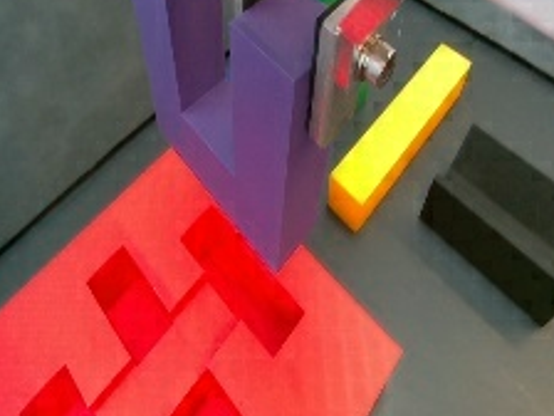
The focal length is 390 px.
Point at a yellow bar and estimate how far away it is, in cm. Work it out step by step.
Pixel: (392, 142)
Endpoints: (336, 212), (461, 56)
Span in the image = √((461 - 336)² + (212 - 56)²) = 200 px
Physical span ≈ 20.1 cm
Distance from the camera = focal length · physical span / span in the image = 390 · 20.1 / 200 = 39.2 cm
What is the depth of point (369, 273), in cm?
35.1
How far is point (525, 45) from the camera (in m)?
0.468
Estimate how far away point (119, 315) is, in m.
0.324
